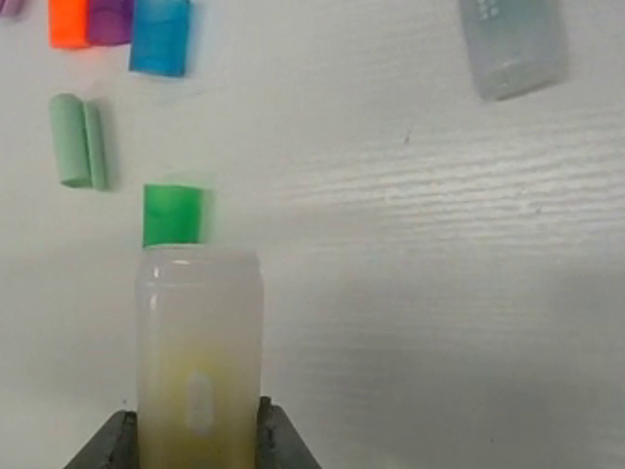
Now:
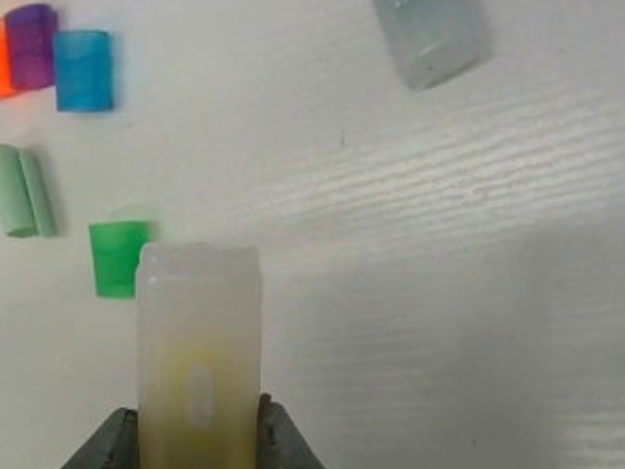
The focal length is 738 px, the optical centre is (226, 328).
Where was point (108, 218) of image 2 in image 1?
[164, 181]
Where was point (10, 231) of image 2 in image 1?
[64, 180]
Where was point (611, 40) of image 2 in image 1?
out of view
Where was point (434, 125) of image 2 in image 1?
[500, 137]
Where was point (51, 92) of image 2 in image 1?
[124, 50]
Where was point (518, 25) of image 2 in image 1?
[596, 53]
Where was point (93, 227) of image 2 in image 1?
[148, 188]
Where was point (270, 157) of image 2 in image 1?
[334, 144]
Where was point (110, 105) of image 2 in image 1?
[182, 71]
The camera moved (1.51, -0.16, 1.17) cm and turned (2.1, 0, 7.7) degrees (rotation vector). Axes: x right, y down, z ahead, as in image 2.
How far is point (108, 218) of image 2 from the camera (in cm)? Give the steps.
Same point in image 1: (164, 181)
Lens distortion: small
Without the rotation = (164, 181) rotated by (-2.1, 0, -7.7) degrees = (147, 218)
Shift in x = 147 - 108 = 39 px
Pixels from centre = 147 - 226 = -79 px
Depth = (focal length * move right - pixels from centre * move ahead) / shift = (738 * 1.51 - (-79) * 1.17) / 39 = (1114.38 - (-92.43)) / 39 = 1206.81 / 39 = 30.9 cm
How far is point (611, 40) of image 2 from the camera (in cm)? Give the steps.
Same point in image 1: out of view, so can't triangulate
Estimated depth: about 18.5 cm
